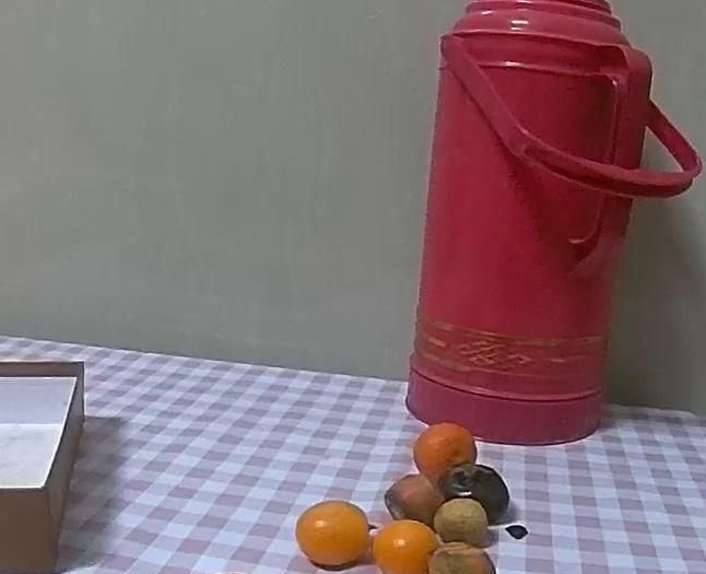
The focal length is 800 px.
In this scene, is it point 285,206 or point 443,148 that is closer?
point 443,148

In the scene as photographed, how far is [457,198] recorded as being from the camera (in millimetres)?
572

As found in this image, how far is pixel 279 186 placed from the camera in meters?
0.74

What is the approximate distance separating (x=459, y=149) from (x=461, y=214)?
1.84 inches

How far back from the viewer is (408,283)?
2.382ft

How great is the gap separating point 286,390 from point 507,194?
0.25 metres

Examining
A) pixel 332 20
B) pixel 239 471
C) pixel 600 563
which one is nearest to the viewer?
pixel 600 563

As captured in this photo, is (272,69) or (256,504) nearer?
(256,504)

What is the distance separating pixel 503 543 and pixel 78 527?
0.762 feet

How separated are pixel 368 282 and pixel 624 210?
27.7 cm

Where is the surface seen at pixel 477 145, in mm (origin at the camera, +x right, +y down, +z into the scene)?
(84, -98, 554)

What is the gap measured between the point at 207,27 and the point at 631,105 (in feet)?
1.35

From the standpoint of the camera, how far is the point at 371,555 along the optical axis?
1.312 ft

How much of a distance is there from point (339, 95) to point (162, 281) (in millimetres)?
243

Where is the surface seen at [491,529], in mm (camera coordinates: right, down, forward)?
(77, 135, 437)

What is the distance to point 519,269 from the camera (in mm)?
553

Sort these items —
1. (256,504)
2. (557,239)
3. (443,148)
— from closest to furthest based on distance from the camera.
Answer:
(256,504) → (557,239) → (443,148)

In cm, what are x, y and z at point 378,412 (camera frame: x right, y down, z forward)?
(1.9, 9.6, 62.1)

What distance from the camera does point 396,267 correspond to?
727 mm

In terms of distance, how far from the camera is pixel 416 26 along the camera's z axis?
2.270 feet

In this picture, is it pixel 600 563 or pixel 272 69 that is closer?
pixel 600 563

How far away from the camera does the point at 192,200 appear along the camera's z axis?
756mm

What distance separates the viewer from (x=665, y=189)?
20.10 inches
